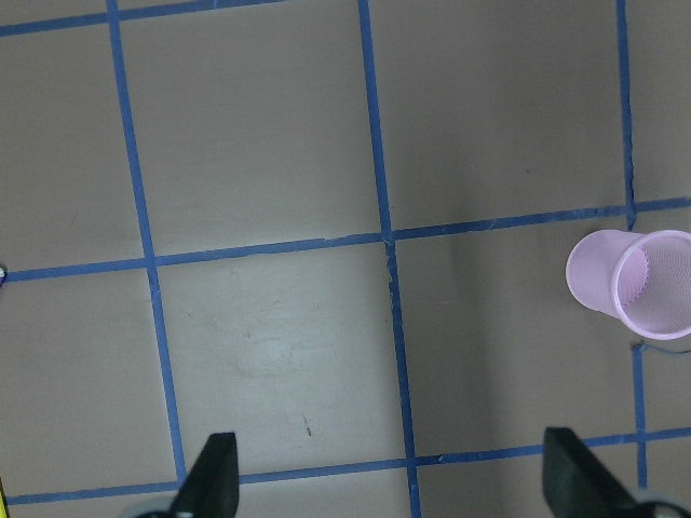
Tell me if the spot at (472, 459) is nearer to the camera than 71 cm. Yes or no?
Yes.
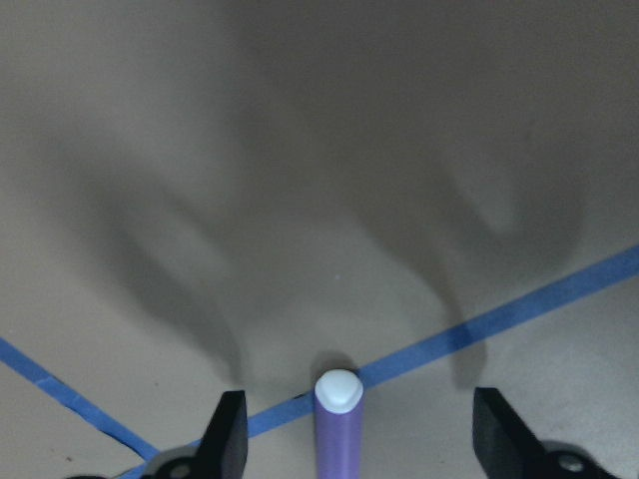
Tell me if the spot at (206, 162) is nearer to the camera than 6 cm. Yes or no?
No.
